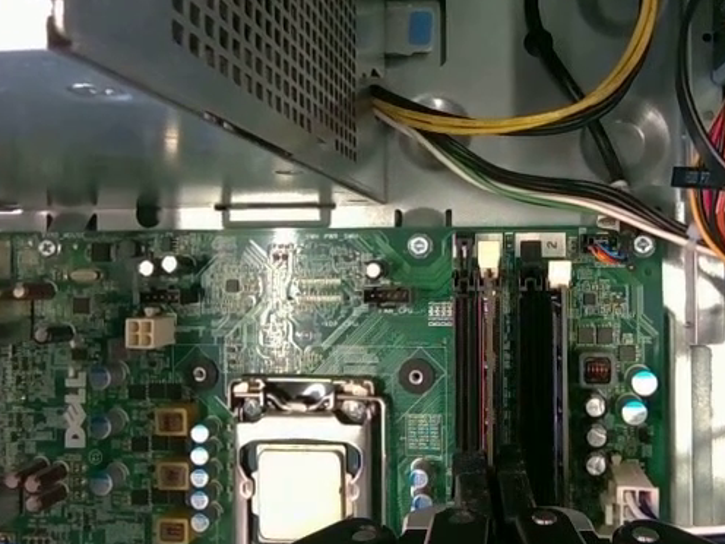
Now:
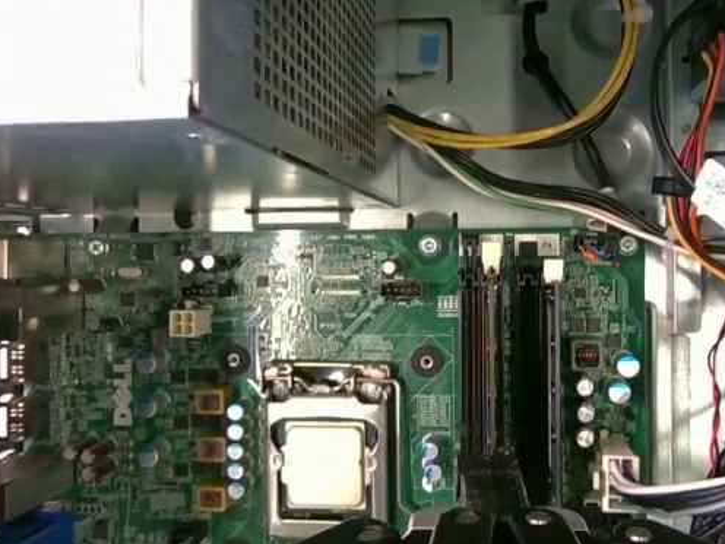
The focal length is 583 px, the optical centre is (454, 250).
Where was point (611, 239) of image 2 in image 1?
[624, 238]
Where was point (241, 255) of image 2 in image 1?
[209, 256]
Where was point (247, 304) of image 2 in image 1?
[215, 312]
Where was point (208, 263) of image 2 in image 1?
[169, 266]
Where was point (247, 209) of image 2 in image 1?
[217, 205]
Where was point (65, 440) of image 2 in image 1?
[9, 464]
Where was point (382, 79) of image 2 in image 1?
[367, 60]
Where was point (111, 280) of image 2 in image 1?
[64, 284]
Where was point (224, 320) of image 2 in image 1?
[189, 330]
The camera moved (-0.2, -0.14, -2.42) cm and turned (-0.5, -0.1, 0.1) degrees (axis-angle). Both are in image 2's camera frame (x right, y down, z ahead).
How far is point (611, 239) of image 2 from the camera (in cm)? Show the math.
Same point in image 1: (624, 238)
Lens distortion: small
Without the rotation = (624, 238) rotated by (0.5, 0.1, -0.1) degrees = (625, 233)
Shift in x = 625 − 611 = 14 px
Pixels from centre = 625 − 454 = 171 px
Depth = (focal length × move right − pixels from centre × move ahead) ÷ shift = (583 × (-0.2) − 171 × (-2.42)) ÷ 14 = (-116.6 − (-413.82)) ÷ 14 = 297.22 ÷ 14 = 21.2 cm
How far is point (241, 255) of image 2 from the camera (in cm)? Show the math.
Same point in image 1: (209, 256)
Lens distortion: small
Without the rotation = (209, 256) rotated by (0.5, 0.1, -0.1) degrees = (210, 251)
Shift in x = 210 − 241 = -31 px
Pixels from centre = 210 − 454 = -244 px
Depth = (focal length × move right − pixels from centre × move ahead) ÷ shift = (583 × (-0.2) − (-244) × (-2.42)) ÷ (-31) = (-116.6 − 590.48) ÷ (-31) = -707.08 ÷ (-31) = 22.8 cm
